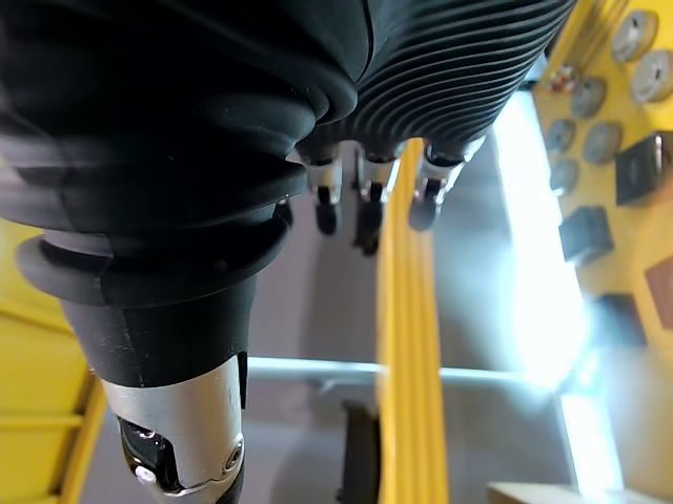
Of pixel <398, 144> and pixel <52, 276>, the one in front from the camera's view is pixel <52, 276>.
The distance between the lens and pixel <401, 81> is 9.0 cm.
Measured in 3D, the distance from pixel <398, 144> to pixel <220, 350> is 10.2 cm.
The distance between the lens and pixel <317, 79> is 6.4 cm.
